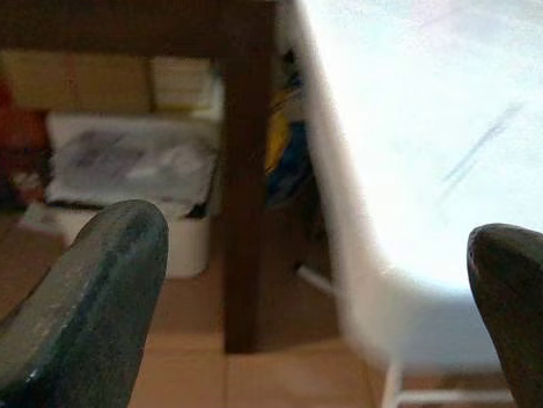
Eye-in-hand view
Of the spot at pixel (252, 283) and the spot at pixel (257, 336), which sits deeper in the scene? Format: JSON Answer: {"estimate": "spot at pixel (257, 336)"}
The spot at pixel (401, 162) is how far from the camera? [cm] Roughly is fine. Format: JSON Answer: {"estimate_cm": 22}
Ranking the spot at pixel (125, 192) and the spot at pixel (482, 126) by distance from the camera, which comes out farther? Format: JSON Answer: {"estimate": "spot at pixel (125, 192)"}
